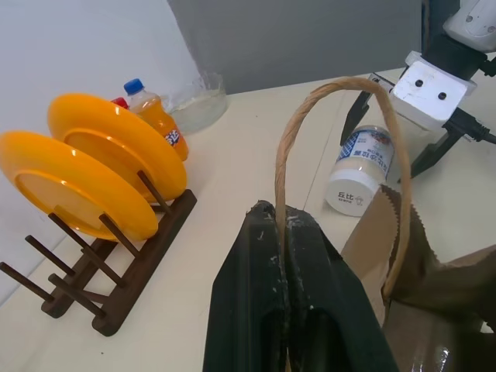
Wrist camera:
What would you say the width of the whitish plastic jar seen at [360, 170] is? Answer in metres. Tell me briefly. In reality, the whitish plastic jar seen at [360, 170] is 0.052 m wide.
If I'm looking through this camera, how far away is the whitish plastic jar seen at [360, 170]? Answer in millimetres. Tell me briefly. The whitish plastic jar seen at [360, 170] has a depth from the camera of 307 mm.
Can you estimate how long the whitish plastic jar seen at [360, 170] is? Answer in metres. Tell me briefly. A ruler laid along the whitish plastic jar seen at [360, 170] would read about 0.102 m.
